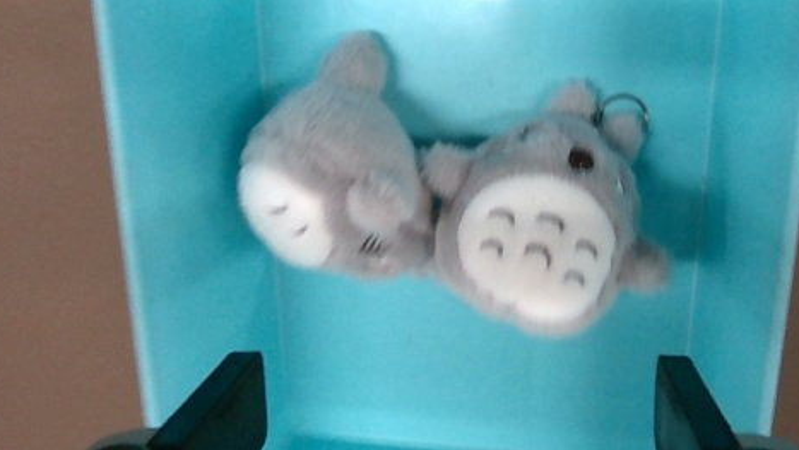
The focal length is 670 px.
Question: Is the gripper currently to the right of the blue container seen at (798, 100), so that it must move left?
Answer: no

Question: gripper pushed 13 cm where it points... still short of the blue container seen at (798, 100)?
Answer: no

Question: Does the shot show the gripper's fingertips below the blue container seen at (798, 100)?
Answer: yes

